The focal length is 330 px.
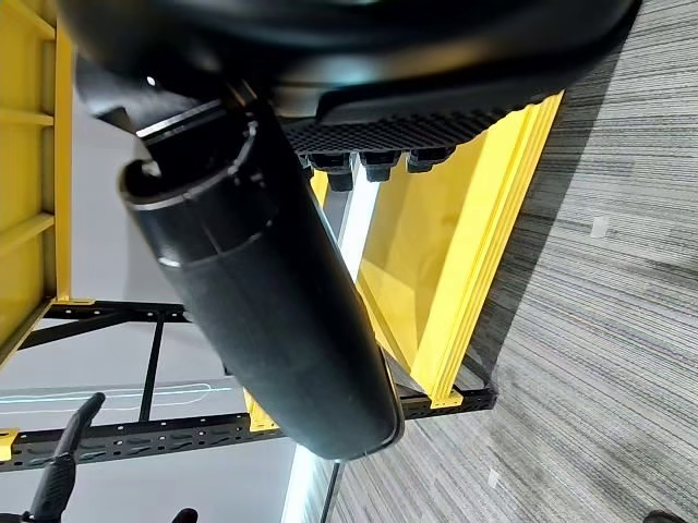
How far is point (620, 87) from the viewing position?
0.631 metres

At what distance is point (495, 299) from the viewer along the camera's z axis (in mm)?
827

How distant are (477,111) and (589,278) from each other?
0.736 m

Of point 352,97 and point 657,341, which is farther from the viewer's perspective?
point 657,341

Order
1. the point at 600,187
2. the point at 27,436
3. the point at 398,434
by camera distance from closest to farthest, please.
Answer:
the point at 398,434 < the point at 27,436 < the point at 600,187

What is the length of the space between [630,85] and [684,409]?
0.575 metres

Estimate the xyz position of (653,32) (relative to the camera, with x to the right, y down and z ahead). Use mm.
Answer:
(554, -432, 586)

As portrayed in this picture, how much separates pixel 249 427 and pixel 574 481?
0.634m

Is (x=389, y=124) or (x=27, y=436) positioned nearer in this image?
(x=389, y=124)

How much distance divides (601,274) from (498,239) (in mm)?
209

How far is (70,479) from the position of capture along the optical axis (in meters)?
0.302

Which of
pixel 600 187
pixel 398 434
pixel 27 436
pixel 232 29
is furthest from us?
pixel 600 187

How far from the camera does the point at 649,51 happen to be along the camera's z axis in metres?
0.591

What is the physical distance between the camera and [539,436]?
0.704m

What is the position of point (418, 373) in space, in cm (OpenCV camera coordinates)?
(16.0, 23.6, 75.7)

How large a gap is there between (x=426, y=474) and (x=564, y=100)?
1.030 metres

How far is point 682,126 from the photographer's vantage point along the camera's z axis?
1.777 ft

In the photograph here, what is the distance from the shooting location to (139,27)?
0.145 feet

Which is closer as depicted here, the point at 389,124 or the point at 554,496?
the point at 389,124

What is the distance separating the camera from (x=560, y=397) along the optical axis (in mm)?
673

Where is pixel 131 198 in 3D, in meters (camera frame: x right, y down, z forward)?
(-0.036, -0.012, 0.055)

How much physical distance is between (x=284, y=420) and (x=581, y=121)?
86.2 cm

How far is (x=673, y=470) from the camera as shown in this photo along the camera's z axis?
20.07 inches
